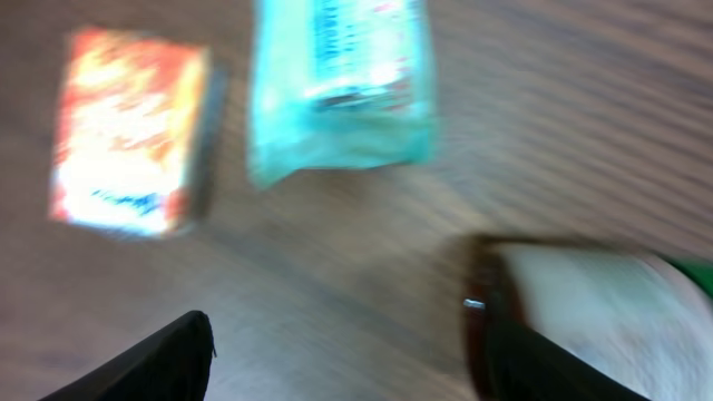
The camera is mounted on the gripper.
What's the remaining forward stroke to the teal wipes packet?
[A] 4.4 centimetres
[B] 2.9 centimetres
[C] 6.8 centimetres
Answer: C
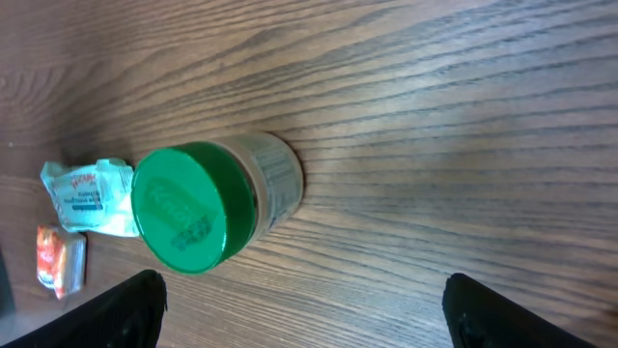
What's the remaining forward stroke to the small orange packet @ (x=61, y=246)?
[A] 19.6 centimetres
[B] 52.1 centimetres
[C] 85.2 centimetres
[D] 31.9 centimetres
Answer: A
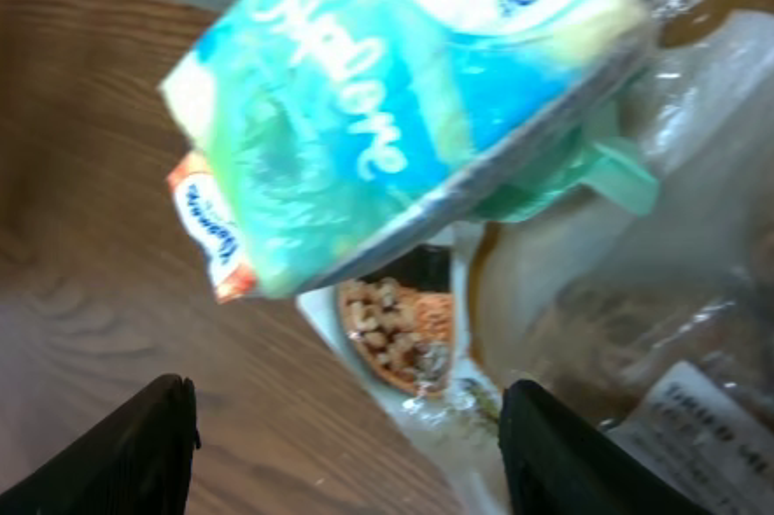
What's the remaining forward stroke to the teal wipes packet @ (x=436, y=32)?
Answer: 1.4 centimetres
